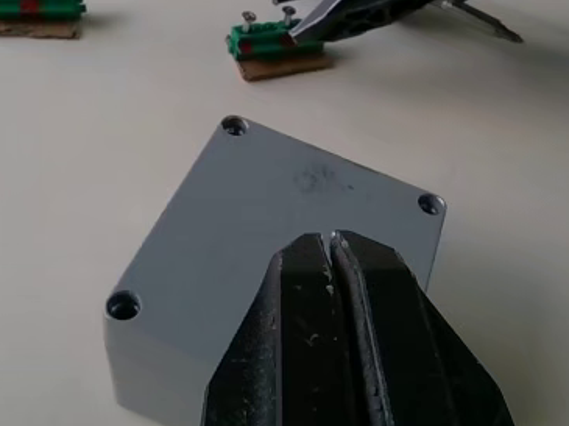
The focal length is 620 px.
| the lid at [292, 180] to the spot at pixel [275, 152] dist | 1.1 cm |
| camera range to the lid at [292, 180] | 17.7 cm |
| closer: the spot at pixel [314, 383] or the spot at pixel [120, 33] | the spot at pixel [314, 383] |
